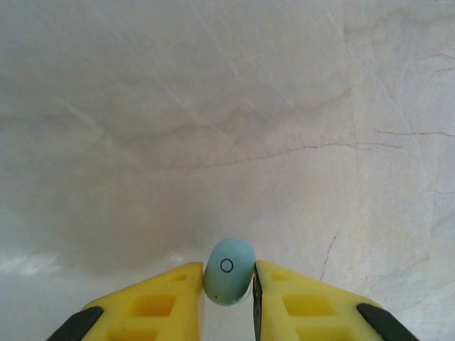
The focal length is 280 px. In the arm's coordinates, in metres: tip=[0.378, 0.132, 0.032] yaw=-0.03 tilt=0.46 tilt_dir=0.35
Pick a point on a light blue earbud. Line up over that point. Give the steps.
Light blue earbud: pixel (229, 268)
Where the gripper would land: (228, 276)
Gap right in the image ≈ -0.001 m
Gap up in the image ≈ 0.007 m
Image right, in the arm's axes = (cos(yaw), sin(yaw)) = (cos(-0.03), sin(-0.03)) = (1.000, -0.030)
Image up, in the arm's axes = (-sin(yaw), cos(yaw)) = (0.030, 1.000)
Move = gap right * image right + gap up * image up = -0.001 * (1.000, -0.030) + 0.007 * (0.030, 1.000) = (-0.001, 0.007) m
Target = tip + move = (0.378, 0.132) + (-0.001, 0.007) = (0.377, 0.139) m
Distance to move = sqrt((-0.001)^2 + 0.007^2) = 0.007 m
Lined up to begin with (within 0.02 m)? 0.007 < 0.02, so yes
